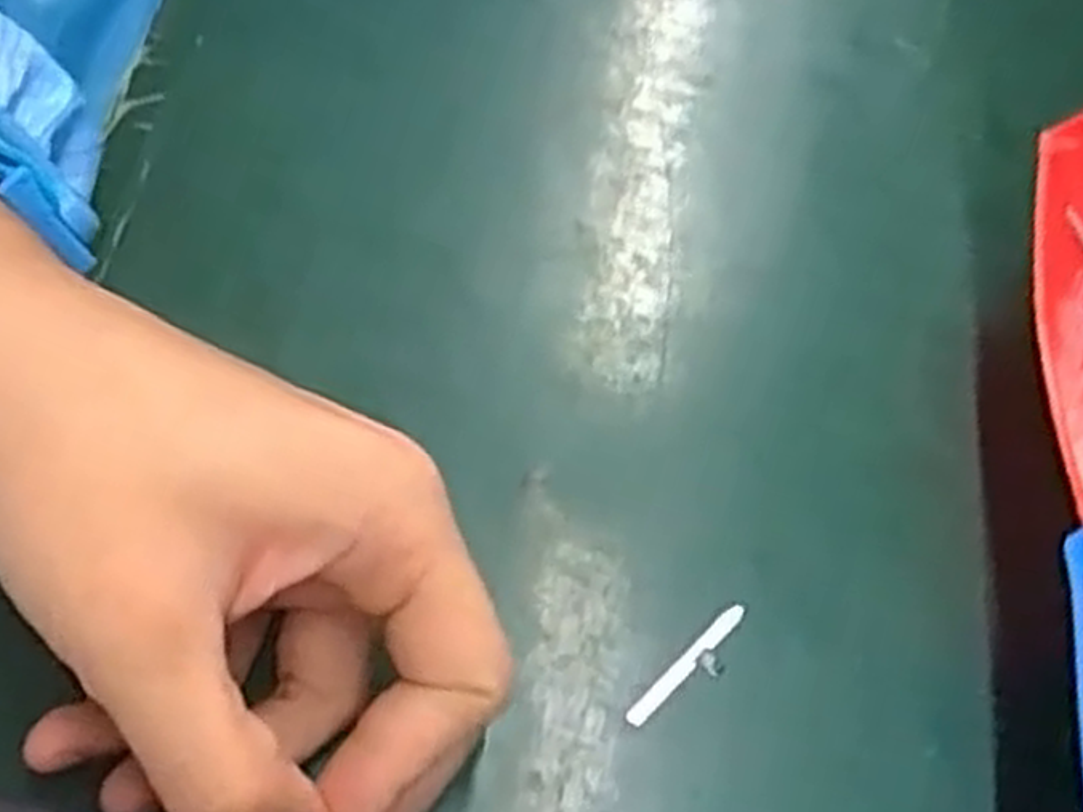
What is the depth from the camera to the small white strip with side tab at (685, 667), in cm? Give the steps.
Edges: (745, 610), (628, 730)
True span across the line of sight ~ 3.8 cm
Apparent span = sqrt((745 - 628)**2 + (730 - 610)**2) = 168 px
Focal length ~ 1280 px
Depth = focal length * true span / apparent span = 1280 * 3.8 / 168 = 29.0 cm
